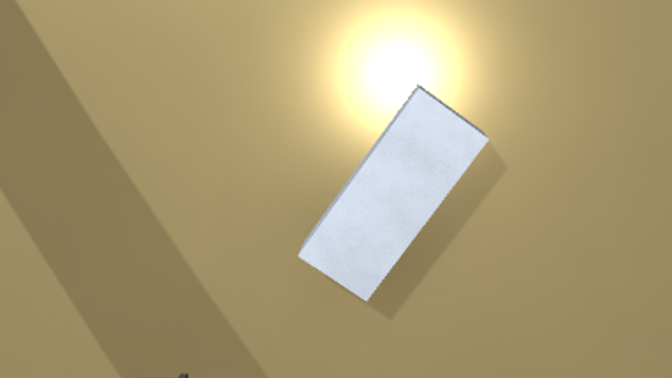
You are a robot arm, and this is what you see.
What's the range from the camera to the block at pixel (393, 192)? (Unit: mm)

345

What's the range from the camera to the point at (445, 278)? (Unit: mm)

381

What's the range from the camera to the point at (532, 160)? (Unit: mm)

361

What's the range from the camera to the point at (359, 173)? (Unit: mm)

344

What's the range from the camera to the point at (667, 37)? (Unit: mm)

339

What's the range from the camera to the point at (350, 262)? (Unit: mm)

355

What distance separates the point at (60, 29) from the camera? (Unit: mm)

369

